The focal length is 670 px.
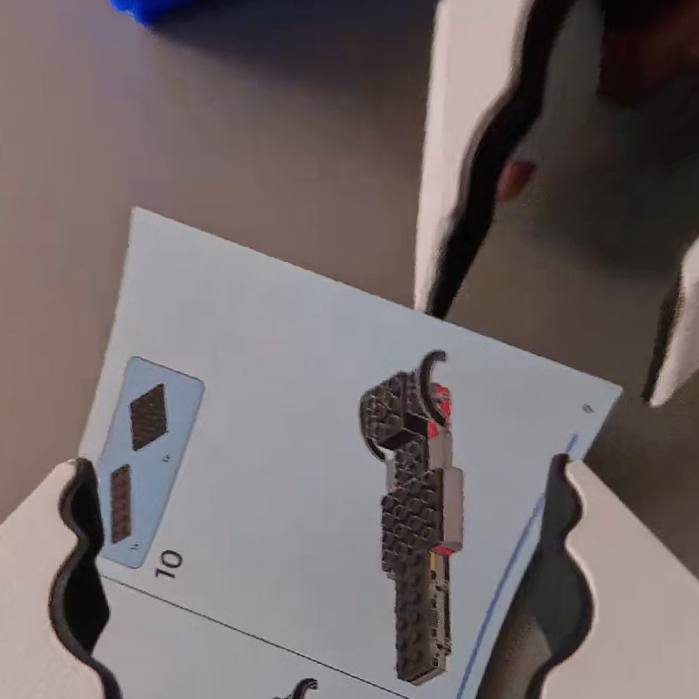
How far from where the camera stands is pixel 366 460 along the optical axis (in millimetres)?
187

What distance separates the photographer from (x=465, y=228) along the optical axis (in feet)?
0.53

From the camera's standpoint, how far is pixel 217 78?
0.23 metres

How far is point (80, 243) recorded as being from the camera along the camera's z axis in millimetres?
213

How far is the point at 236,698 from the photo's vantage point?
0.16 m

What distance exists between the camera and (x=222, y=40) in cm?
23.9

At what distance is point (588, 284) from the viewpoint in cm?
20.8
